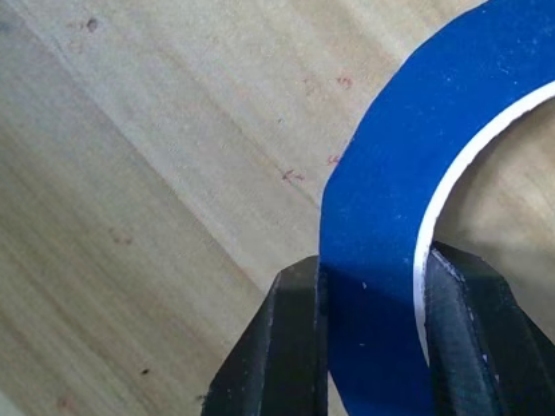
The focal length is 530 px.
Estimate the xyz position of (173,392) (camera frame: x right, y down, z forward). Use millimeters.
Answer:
(-24, 43, 122)

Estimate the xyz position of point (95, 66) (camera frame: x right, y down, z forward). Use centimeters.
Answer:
(-3.8, -3.0, 11.6)

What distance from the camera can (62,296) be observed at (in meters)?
0.123

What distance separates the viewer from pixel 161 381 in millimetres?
122

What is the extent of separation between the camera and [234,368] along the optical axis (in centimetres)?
7.1

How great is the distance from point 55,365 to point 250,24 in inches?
3.49

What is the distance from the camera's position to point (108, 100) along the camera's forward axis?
0.117 m

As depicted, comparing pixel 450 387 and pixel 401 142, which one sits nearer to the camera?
pixel 450 387

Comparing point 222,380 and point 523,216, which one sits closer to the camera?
point 222,380

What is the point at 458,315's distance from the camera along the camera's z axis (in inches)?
2.92

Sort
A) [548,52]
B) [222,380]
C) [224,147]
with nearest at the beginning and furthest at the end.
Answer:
[222,380] → [548,52] → [224,147]

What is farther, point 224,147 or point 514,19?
point 224,147

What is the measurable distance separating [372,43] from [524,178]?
42 mm

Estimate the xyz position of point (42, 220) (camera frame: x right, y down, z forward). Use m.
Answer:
(-0.052, 0.003, 0.121)

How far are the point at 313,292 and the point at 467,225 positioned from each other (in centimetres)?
4.5

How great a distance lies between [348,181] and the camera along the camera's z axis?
9.7 cm

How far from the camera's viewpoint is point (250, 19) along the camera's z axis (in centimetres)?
11.2

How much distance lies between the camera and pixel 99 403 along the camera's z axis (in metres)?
0.125

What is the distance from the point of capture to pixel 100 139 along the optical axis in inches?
4.60

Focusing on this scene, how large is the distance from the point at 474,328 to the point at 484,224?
0.143 ft

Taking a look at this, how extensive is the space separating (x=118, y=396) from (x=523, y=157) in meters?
0.105

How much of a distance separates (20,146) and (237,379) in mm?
80

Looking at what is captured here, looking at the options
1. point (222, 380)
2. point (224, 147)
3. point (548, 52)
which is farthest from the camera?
point (224, 147)
